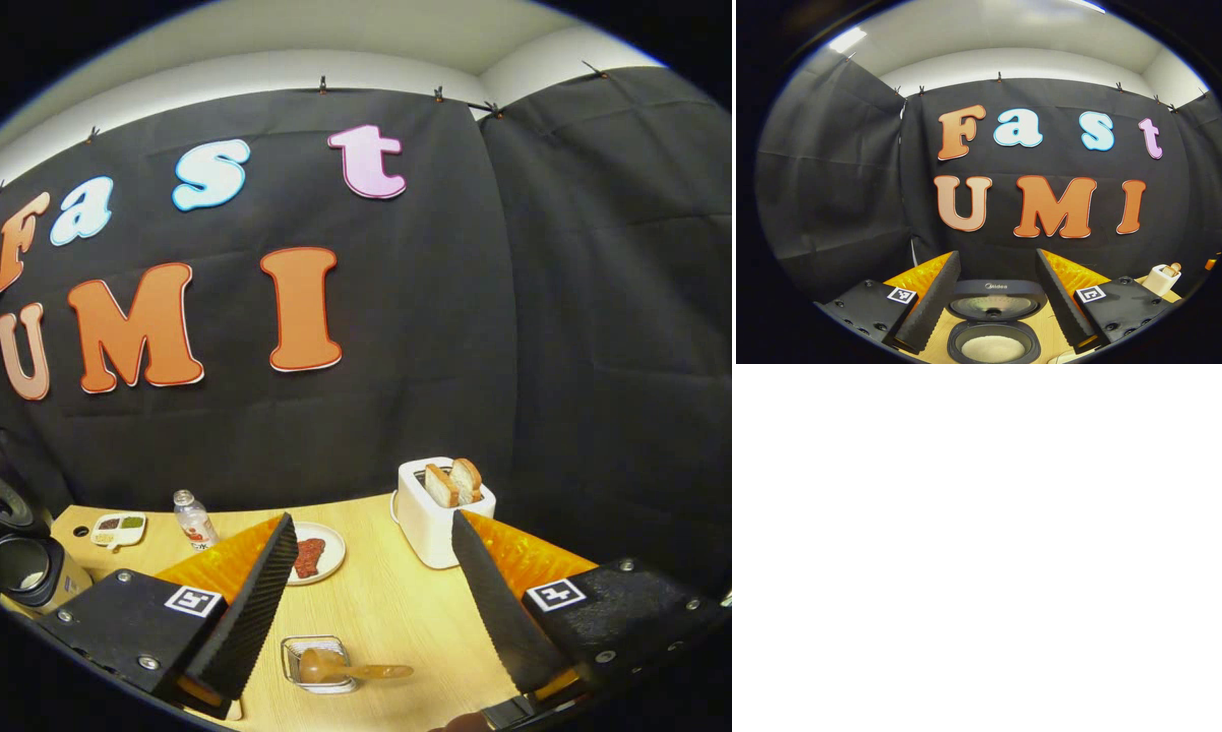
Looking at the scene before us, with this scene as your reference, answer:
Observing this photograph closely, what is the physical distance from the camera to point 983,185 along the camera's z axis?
766mm

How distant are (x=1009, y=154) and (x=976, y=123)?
10.65 inches

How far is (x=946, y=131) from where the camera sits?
863 millimetres

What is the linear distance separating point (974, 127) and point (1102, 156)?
0.664 m

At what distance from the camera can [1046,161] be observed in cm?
67.6

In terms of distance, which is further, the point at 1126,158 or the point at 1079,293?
the point at 1126,158

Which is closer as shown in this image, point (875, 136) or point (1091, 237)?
point (1091, 237)

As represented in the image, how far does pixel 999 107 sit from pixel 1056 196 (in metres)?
0.588

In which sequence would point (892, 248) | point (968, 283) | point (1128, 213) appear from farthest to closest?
point (892, 248), point (1128, 213), point (968, 283)

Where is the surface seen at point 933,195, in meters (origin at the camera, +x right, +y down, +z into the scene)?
(-0.262, 0.091, 0.913)

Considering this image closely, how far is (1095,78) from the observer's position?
0.635m

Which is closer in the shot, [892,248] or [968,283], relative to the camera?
[968,283]

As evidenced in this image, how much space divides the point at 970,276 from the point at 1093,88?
142.8cm

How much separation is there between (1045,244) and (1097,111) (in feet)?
2.680

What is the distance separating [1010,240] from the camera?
0.711m

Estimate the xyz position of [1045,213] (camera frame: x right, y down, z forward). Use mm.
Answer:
(293, 162, 659)

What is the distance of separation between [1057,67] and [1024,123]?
0.613m

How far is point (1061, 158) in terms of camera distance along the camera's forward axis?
654 millimetres

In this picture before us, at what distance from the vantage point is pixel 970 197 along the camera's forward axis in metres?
0.793

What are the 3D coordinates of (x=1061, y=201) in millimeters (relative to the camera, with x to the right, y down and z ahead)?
(361, 95, 638)

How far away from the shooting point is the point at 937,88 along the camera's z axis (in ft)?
3.054

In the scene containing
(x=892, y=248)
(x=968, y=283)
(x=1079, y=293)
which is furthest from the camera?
(x=892, y=248)

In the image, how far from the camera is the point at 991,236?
745 mm
